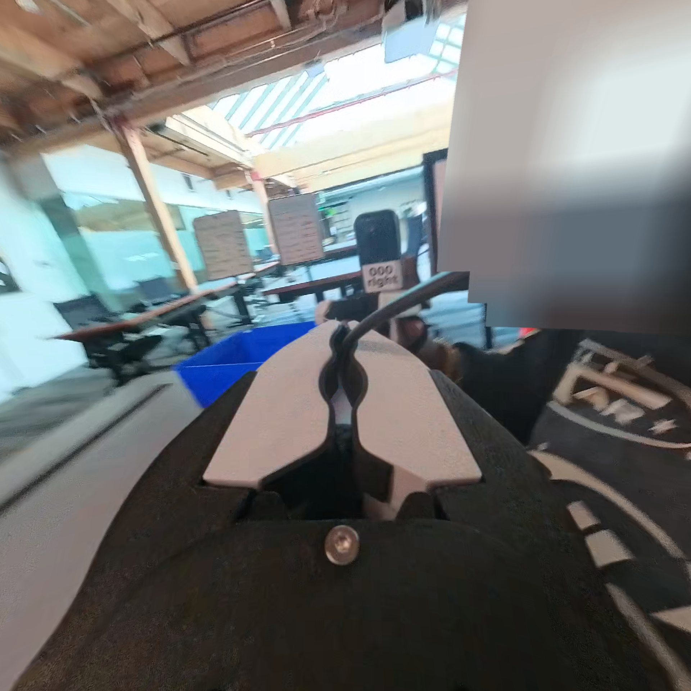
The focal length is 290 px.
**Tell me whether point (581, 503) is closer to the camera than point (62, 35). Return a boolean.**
true

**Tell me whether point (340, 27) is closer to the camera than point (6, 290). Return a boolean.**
true

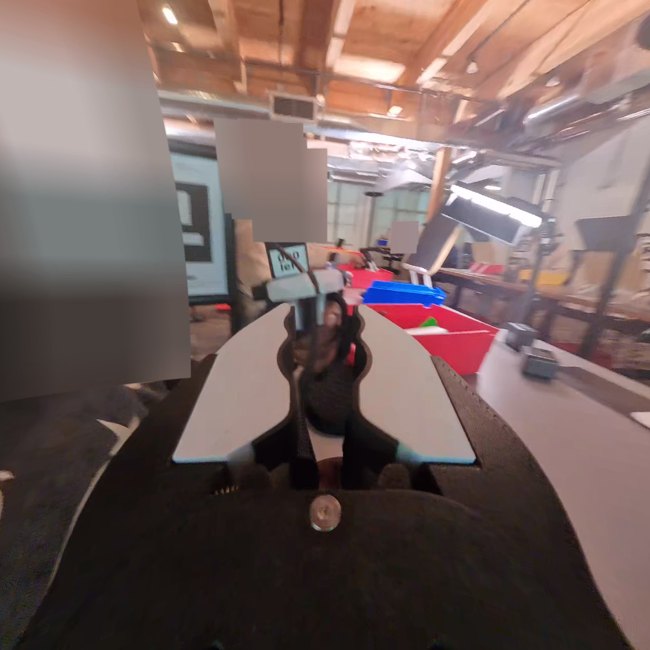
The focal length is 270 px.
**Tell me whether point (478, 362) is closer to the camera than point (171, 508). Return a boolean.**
false

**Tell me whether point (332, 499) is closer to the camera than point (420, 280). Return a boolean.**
true

